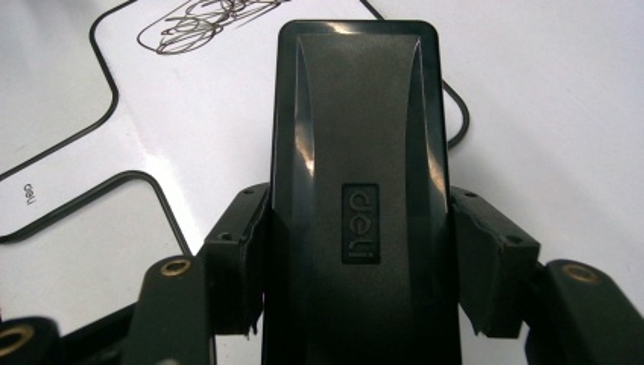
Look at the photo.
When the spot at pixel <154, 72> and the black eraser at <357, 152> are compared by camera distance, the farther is the spot at pixel <154, 72>.
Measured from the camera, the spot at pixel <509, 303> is 6 cm away.
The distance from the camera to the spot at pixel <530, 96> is 18 cm.
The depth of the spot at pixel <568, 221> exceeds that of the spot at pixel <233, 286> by 9 cm.
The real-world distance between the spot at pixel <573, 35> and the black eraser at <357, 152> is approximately 19 cm.
